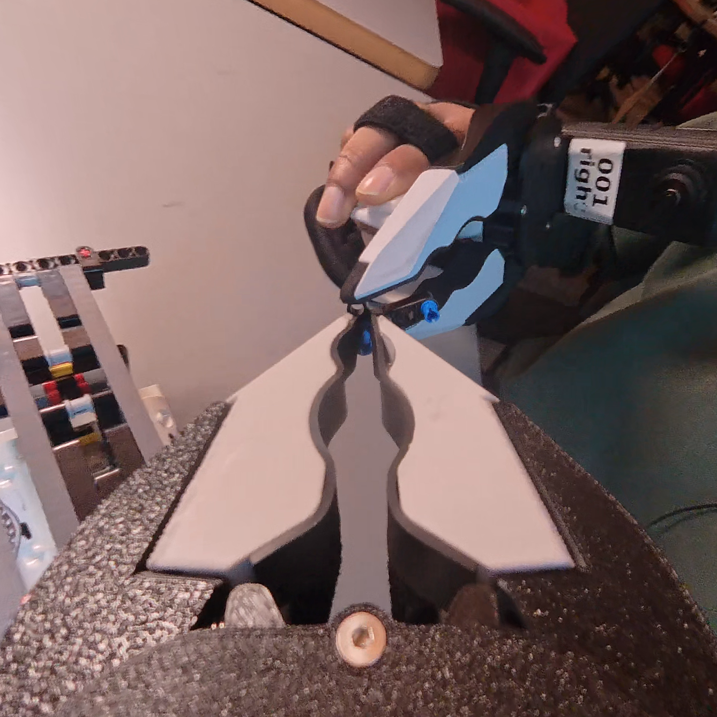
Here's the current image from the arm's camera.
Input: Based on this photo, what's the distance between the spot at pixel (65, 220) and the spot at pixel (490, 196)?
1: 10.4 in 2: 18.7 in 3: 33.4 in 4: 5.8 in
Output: 1
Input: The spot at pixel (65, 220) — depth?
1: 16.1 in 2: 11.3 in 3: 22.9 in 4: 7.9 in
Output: 2
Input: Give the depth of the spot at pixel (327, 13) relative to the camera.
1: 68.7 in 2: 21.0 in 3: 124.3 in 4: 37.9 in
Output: 2
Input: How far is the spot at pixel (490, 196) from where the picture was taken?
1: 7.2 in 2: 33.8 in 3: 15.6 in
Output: 1
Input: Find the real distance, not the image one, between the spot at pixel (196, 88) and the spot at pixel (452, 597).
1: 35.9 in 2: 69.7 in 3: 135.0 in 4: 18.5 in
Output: 4
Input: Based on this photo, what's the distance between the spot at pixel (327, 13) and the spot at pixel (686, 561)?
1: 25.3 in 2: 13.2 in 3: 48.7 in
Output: 1
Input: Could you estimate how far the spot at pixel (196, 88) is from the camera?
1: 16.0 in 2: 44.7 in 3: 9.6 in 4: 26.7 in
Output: 1
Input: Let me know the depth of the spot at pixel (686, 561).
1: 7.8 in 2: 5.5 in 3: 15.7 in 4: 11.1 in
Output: 1
